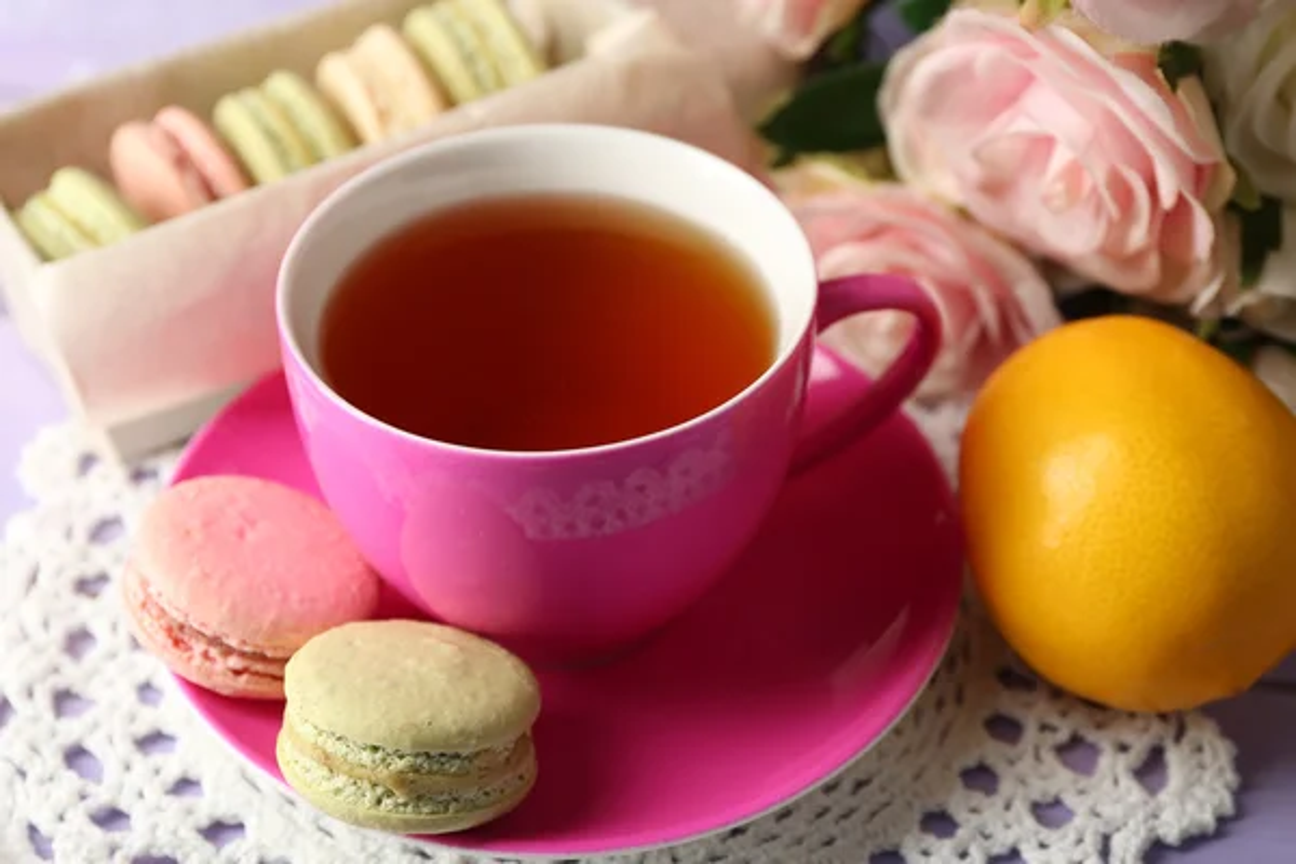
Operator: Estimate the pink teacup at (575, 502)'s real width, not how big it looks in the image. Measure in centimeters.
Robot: The true width of the pink teacup at (575, 502) is 9.0 cm.
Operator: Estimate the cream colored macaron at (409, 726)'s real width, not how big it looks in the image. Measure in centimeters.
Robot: The true width of the cream colored macaron at (409, 726) is 4.0 cm.
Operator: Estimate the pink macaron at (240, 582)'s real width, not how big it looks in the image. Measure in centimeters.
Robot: The true width of the pink macaron at (240, 582) is 4.4 cm.
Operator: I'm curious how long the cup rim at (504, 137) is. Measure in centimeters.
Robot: Physically, the cup rim at (504, 137) is about 9.8 cm in length.
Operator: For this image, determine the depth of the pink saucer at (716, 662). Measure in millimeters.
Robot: Measured from the camera, the pink saucer at (716, 662) is 436 mm away.
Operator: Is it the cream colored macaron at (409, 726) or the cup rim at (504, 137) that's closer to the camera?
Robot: Measured from the camera, the closer of the cream colored macaron at (409, 726) and the cup rim at (504, 137) is the cream colored macaron.
